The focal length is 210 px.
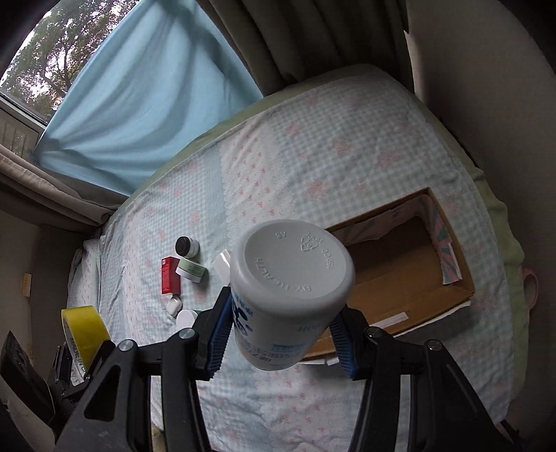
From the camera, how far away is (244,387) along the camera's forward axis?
1.272 ft

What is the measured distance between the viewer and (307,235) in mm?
92

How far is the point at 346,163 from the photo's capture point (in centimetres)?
40.7

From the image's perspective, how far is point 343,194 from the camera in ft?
1.308

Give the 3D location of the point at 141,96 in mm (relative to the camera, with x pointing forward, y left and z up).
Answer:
(642, 602, 635)

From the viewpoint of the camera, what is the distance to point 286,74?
0.567 m

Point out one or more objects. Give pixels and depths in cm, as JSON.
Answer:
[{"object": "red box", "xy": [169, 274], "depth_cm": 52.6}, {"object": "dark-lidded jar", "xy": [188, 247], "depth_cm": 51.8}, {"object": "green-lidded jar", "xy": [191, 269], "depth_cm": 48.2}, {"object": "checked bedsheet", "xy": [313, 155], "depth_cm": 45.3}, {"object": "white pill bottle", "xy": [291, 274], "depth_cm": 7.7}]

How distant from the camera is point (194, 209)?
0.605 metres

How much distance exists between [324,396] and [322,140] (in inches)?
21.62

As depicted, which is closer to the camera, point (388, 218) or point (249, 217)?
point (388, 218)

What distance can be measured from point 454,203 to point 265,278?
0.397m

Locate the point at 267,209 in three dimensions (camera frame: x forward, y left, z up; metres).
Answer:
(0.482, 0.018, 0.066)

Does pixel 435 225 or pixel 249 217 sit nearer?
pixel 435 225

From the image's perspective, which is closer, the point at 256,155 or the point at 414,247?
the point at 414,247

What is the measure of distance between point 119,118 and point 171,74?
0.353 metres

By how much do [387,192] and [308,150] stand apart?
0.209m

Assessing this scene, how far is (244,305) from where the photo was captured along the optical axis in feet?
0.251

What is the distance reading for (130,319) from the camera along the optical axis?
643 mm
